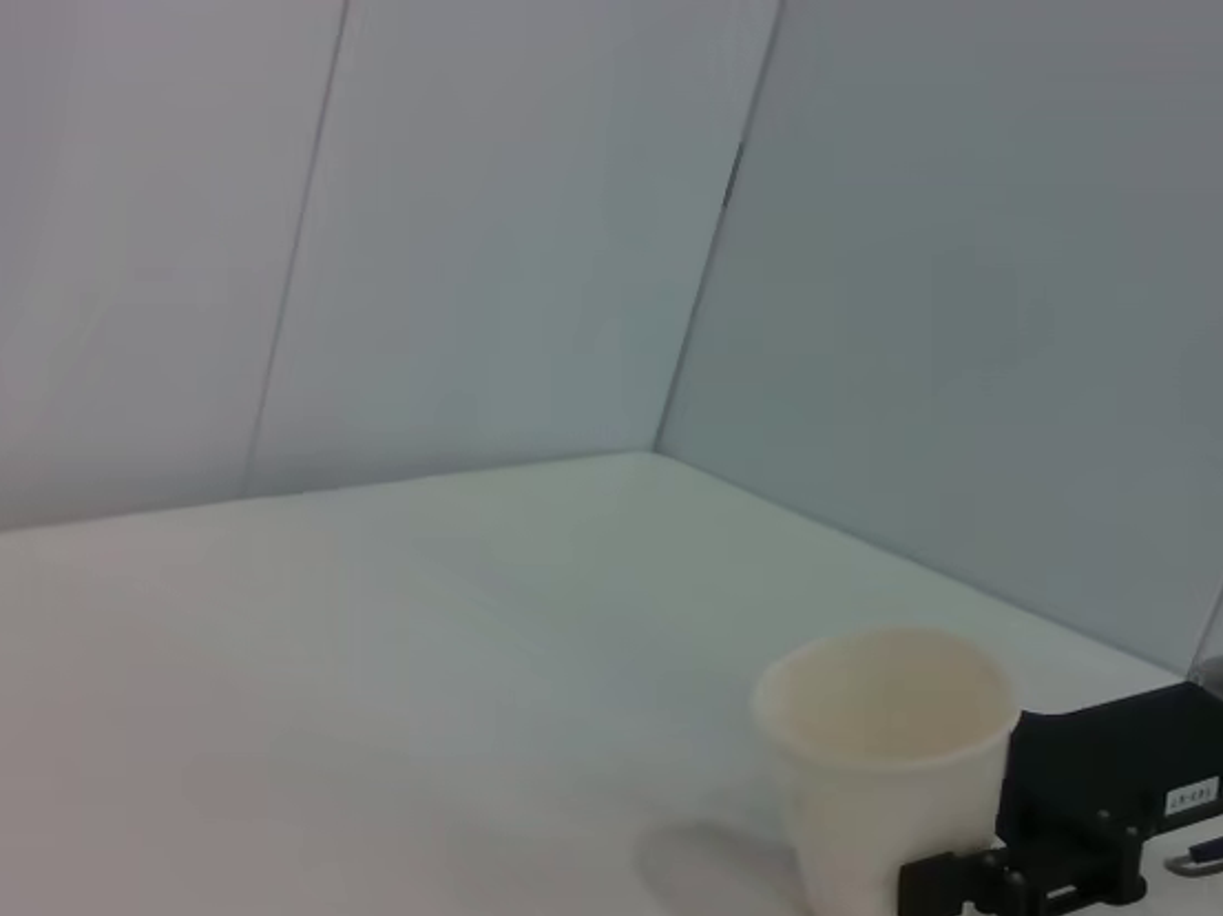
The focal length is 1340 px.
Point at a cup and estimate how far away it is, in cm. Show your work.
Position in the image: (881, 764)
Edges: (783, 821), (1004, 759)
Size in pixels = √((1004 − 783)² + (821 − 759)²) = 230 px
Physical size ≈ 7.1 cm
Depth = focal length × physical size ÷ size in pixels = 1340 × 7.1 ÷ 230 = 41.4 cm
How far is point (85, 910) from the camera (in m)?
0.32
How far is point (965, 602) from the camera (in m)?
0.86
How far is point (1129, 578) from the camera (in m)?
0.85
